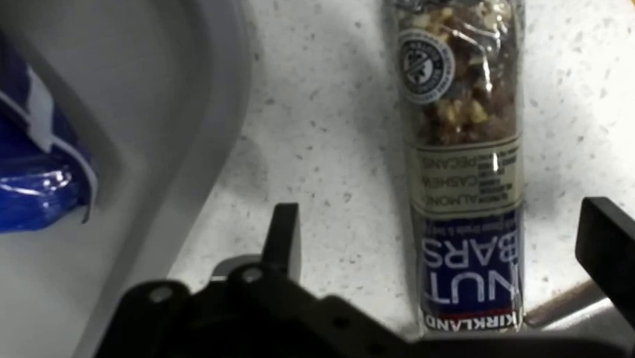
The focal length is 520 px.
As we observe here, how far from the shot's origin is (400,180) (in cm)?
17.2

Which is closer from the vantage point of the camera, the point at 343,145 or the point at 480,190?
the point at 480,190

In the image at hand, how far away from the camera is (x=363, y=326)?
0.09 metres

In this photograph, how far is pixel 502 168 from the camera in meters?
0.15

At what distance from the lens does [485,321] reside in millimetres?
170

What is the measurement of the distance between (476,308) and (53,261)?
15.4 centimetres

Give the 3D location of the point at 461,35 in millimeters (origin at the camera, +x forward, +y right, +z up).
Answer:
(133, 38, 38)

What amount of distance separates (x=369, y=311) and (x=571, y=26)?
12.0 centimetres

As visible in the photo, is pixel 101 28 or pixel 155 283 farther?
pixel 101 28

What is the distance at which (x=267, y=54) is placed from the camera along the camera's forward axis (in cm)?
15.9

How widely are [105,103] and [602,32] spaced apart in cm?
15.4

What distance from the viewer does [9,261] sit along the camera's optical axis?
202 millimetres

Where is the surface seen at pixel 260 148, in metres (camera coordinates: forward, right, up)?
(0.173, -0.019, 0.010)

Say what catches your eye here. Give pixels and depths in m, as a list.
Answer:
- wrapped nut bar (465, 91): 0.138 m

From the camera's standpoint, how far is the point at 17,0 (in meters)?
0.16

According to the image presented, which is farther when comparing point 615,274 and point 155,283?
point 615,274

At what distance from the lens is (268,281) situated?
4.31 inches

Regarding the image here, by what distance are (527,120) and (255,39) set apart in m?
0.09
